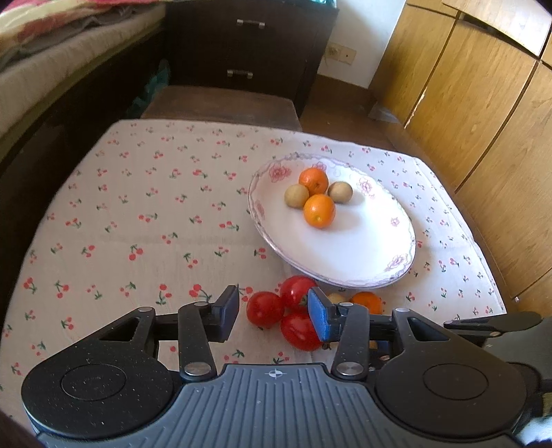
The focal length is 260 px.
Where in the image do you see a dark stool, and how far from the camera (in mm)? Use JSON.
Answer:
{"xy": [221, 103], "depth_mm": 423}

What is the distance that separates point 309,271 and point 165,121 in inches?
12.74

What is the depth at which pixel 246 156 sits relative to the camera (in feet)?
1.111

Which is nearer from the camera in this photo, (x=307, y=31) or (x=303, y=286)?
(x=303, y=286)

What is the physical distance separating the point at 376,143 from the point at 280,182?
3.169 feet

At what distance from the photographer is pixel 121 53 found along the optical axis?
1.235 feet

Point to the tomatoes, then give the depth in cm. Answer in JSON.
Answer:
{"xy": [265, 308], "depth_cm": 18.2}

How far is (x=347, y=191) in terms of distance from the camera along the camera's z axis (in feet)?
0.952

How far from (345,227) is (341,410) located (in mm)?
247

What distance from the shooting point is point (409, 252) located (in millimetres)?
240

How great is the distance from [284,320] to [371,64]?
146.4cm

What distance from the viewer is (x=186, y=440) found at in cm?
3.6

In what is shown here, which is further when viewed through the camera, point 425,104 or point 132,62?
point 425,104

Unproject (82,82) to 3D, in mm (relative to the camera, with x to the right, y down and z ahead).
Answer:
(-309, -242, 271)

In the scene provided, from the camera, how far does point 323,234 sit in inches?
10.43

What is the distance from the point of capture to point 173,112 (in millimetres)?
375

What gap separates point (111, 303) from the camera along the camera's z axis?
0.168 m

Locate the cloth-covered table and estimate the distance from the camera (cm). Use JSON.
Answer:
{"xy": [138, 224], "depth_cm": 22.2}

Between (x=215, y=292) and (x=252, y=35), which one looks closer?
(x=215, y=292)

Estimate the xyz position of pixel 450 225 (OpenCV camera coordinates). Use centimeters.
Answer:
(27.8, -1.3, 34.2)

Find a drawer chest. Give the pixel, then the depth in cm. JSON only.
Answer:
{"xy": [248, 52], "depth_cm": 72.9}
